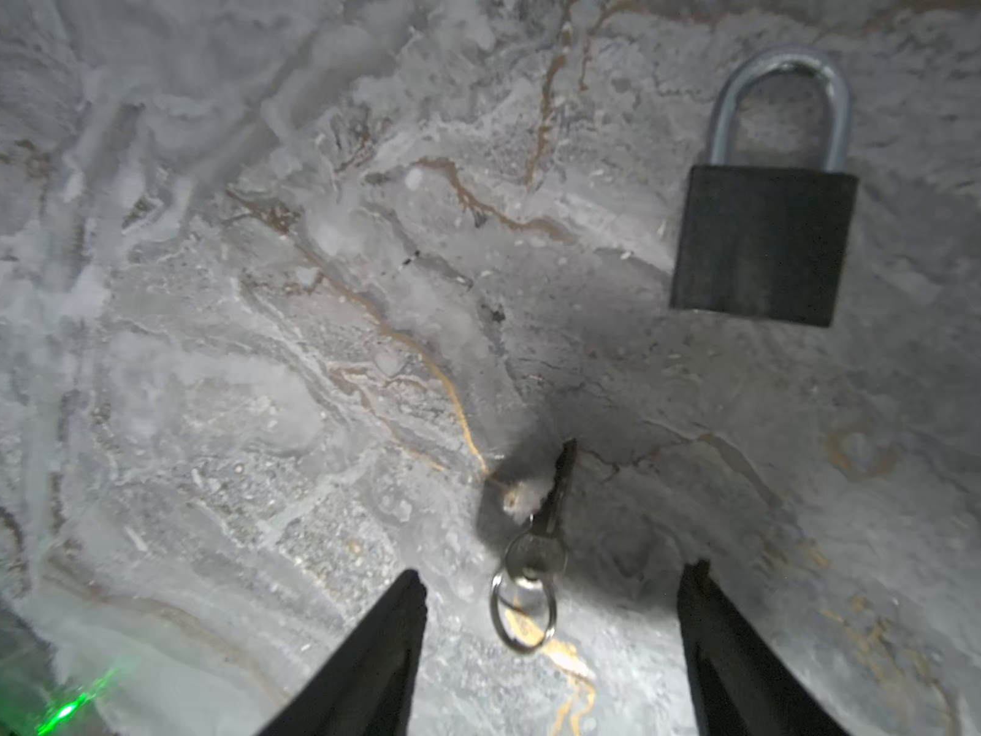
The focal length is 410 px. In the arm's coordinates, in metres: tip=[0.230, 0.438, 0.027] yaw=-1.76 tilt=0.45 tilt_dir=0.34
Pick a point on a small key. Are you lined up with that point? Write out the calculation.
Small key: pixel (544, 529)
Where the gripper would land: (562, 554)
Gap right in the image ≈ -0.005 m
Gap up in the image ≈ 0.006 m
Image right, in the arm's axes = (cos(yaw), sin(yaw)) = (cos(-1.76), sin(-1.76)) = (-0.188, -0.982)
Image up, in the arm's axes = (-sin(yaw), cos(yaw)) = (0.982, -0.188)
Move = gap right * image right + gap up * image up = -0.005 * (-0.188, -0.982) + 0.006 * (0.982, -0.188) = (0.007, 0.004) m
Goal = tip + move = (0.230, 0.438) + (0.007, 0.004) = (0.237, 0.442) m
Distance to move = sqrt(0.007^2 + 0.004^2) = 0.008 m
Lined up (within 0.02 m)? 0.008 < 0.02, so yes
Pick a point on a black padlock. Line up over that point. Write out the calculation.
Black padlock: pixel (764, 246)
Where the gripper would land: (562, 554)
Gap right in the image ≈ 0.043 m
Gap up in the image ≈ 0.072 m
Image right, in the arm's axes = (cos(yaw), sin(yaw)) = (cos(-1.76), sin(-1.76)) = (-0.188, -0.982)
Image up, in the arm's axes = (-sin(yaw), cos(yaw)) = (0.982, -0.188)
Move = gap right * image right + gap up * image up = 0.043 * (-0.188, -0.982) + 0.072 * (0.982, -0.188) = (0.063, -0.056) m
Goal = tip + move = (0.230, 0.438) + (0.063, -0.056) = (0.293, 0.382) m
Distance to move = sqrt(0.063^2 + (-0.056)^2) = 0.084 m
Lined up already (within 0.02 m)? 0.084 >= 0.02, so no
